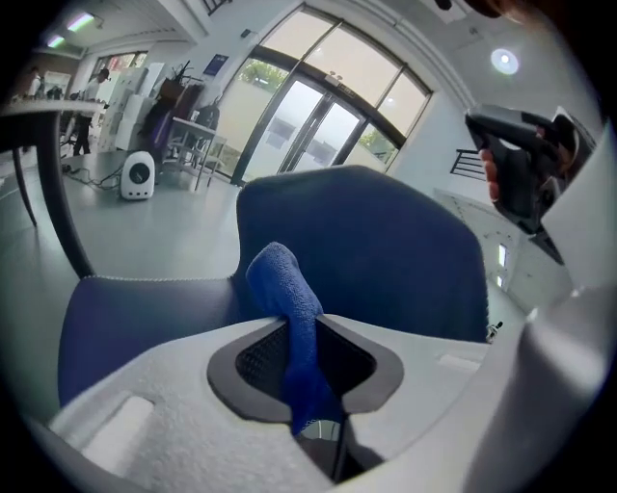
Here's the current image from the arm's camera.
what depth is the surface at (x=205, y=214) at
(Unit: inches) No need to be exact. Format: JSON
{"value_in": 49}

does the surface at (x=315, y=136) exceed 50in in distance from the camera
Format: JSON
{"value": true}

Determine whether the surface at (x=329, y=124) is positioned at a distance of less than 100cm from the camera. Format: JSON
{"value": false}

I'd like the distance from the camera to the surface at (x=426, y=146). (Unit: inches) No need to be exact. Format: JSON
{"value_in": 83}

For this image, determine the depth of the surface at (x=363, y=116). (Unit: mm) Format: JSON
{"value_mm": 2068}

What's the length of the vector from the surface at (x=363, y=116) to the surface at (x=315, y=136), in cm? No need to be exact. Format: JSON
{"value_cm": 103}

